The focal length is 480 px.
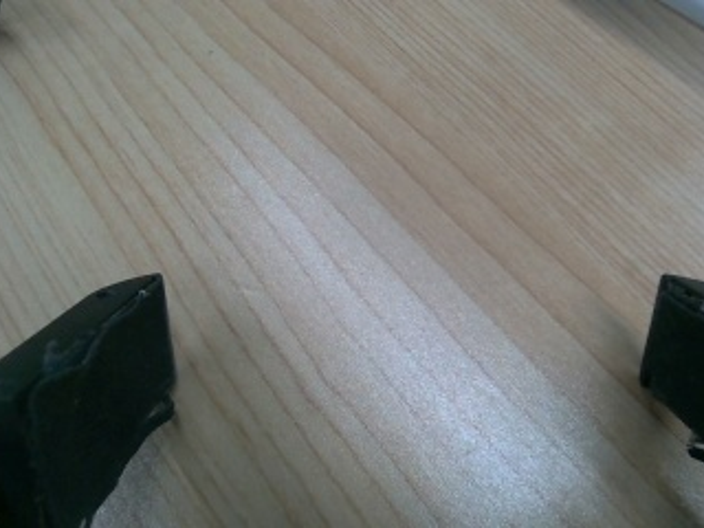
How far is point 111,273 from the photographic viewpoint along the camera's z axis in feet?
0.361

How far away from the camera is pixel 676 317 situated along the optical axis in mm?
74

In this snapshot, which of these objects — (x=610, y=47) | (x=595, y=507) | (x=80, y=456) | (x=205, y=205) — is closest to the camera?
(x=80, y=456)

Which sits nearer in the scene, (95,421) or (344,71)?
(95,421)

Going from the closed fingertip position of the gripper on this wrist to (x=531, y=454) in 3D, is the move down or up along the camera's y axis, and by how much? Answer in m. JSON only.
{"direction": "down", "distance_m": 0.030}

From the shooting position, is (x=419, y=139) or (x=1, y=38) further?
(x=1, y=38)

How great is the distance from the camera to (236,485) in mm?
90

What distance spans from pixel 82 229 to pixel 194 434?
0.058 m

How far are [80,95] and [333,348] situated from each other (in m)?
0.103

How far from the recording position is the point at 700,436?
0.238 feet

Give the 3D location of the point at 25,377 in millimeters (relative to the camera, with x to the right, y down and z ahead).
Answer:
(-37, 13, 55)

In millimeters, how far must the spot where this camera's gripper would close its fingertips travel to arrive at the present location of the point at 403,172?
30

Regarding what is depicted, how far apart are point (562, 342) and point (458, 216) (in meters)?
0.036

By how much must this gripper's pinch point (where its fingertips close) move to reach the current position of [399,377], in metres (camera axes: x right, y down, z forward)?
(-0.002, 0.017, -0.014)

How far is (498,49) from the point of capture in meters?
0.139

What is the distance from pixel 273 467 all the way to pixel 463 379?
0.041 meters

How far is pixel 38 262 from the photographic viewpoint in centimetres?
11.2

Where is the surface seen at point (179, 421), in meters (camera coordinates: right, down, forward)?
(-0.034, 0.031, 0.095)

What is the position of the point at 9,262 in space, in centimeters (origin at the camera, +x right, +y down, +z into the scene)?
(-7.9, 0.0, 11.2)

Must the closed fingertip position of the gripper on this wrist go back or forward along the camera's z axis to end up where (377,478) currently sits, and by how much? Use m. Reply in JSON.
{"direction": "back", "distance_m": 0.023}

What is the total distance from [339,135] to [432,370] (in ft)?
0.214

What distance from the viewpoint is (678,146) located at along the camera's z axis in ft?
0.398

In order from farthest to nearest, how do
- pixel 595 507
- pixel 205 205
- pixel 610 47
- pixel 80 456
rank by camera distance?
pixel 610 47 > pixel 205 205 > pixel 595 507 > pixel 80 456

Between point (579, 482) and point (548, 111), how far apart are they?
0.092 metres

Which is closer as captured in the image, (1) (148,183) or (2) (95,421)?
(2) (95,421)

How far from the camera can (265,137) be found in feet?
0.414

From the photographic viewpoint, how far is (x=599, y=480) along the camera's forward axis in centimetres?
8.8
